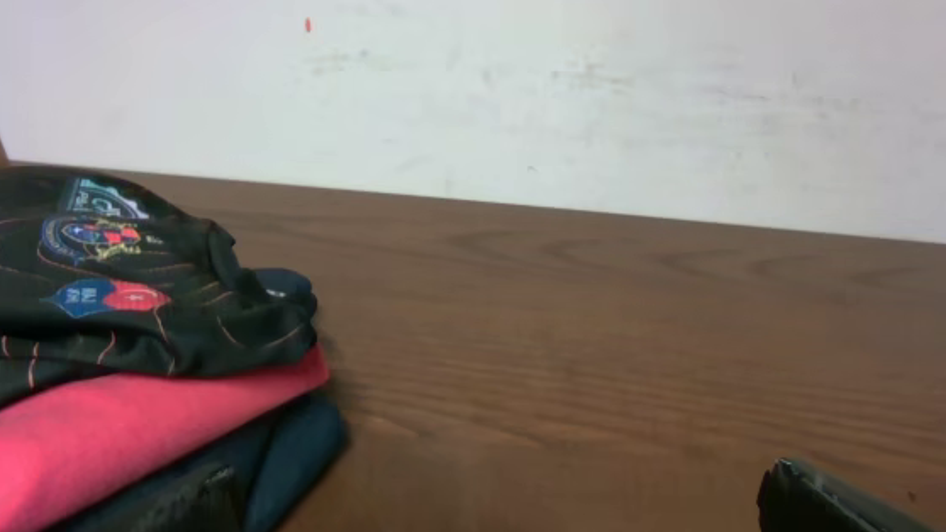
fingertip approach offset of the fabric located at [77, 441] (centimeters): 7
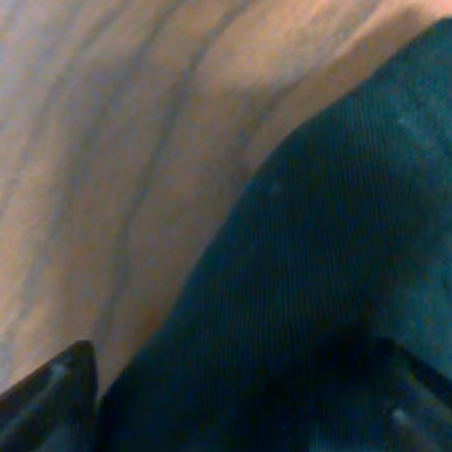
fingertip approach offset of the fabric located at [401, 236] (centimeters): 2
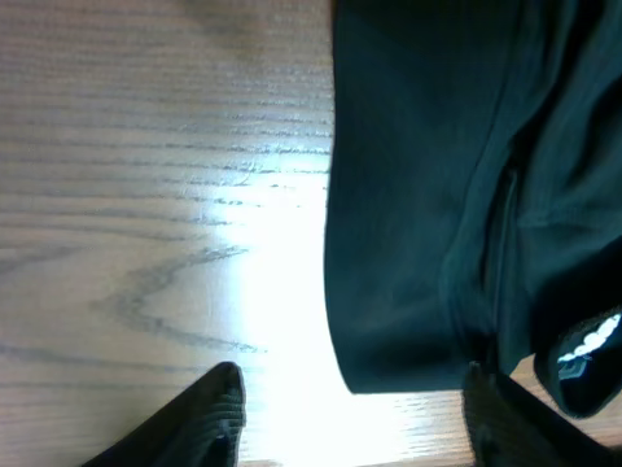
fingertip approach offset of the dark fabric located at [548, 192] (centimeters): 11
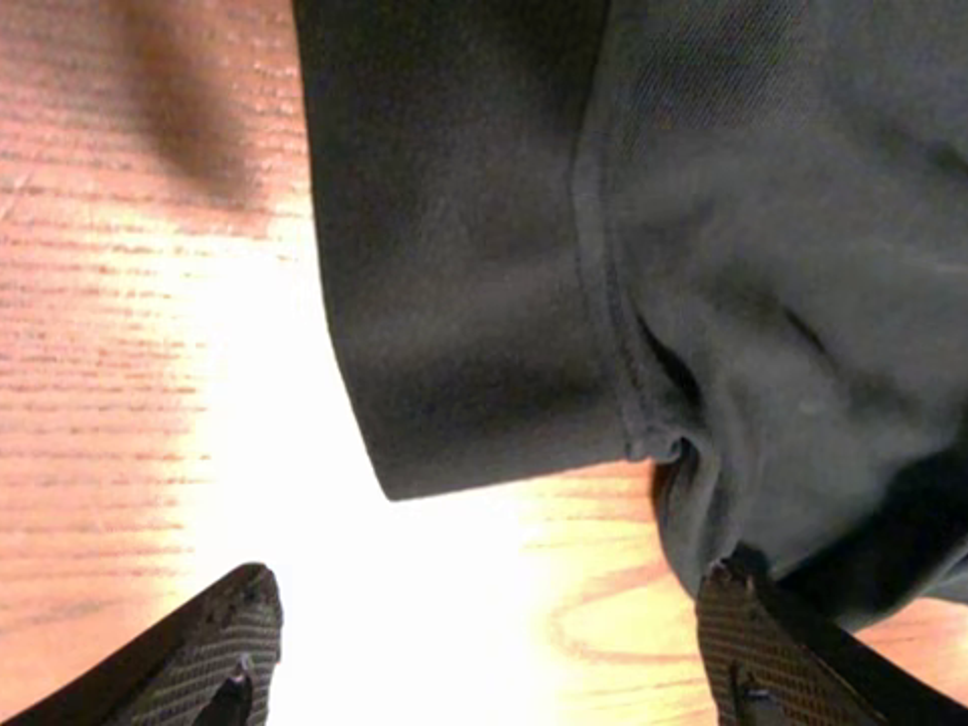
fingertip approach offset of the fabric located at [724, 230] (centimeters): 8
